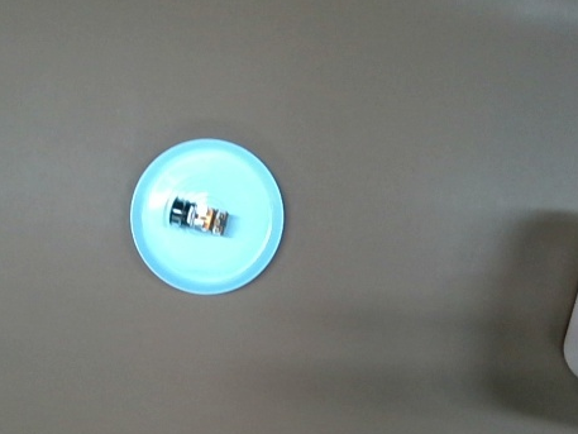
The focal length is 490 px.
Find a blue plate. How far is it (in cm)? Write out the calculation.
Location: (213, 171)
Edge pixels: (206, 139), (206, 294)
Size in pixels = 294 − 139 = 155 px
Physical size ≈ 18.8 cm
Distance = focal length × physical size / size in pixels = 490 × 18.8 / 155 = 59.4 cm
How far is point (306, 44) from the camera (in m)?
0.59
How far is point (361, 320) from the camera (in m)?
0.61
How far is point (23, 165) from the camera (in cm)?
62.3
